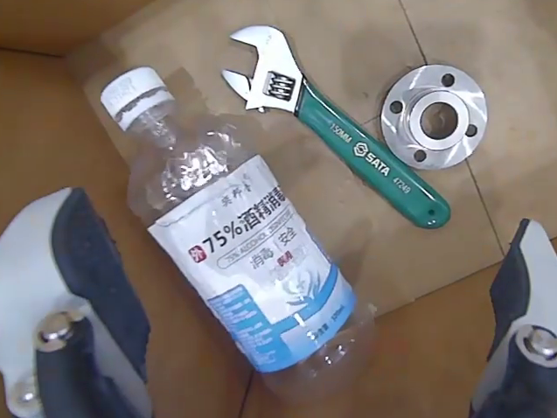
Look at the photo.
Prompt: Need depth of the green-handled wrench at column 275, row 85 from the camera. Use centimetres. Number only.
Response: 22.3

Prompt: need width of the round metal flange at column 435, row 111
Use centimetres. Number only.
Response: 5.7

Prompt: Tell me how wide the bottle at column 209, row 200 is. Use centimetres. Number only.
Response: 6.1

Prompt: Which is more close to camera, the bottle at column 209, row 200 or the round metal flange at column 435, row 111?
Response: bottle

Prompt: how long the bottle at column 209, row 200 in real life
Use centimetres. Number only.
Response: 18.9

